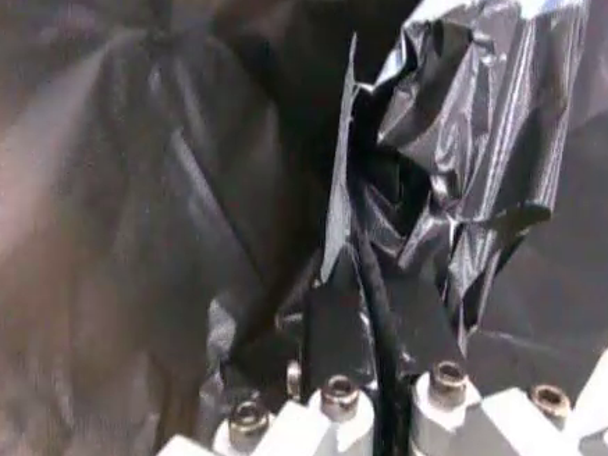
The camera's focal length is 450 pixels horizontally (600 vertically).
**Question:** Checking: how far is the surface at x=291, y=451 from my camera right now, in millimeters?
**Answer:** 75 millimeters

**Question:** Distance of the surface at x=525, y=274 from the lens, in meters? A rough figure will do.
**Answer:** 0.27 meters

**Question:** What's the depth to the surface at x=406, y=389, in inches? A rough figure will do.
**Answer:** 4 inches

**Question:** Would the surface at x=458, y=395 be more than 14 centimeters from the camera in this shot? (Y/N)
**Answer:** N

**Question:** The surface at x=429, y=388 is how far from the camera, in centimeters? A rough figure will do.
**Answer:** 10 centimeters

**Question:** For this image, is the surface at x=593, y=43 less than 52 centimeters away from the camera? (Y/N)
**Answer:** Y

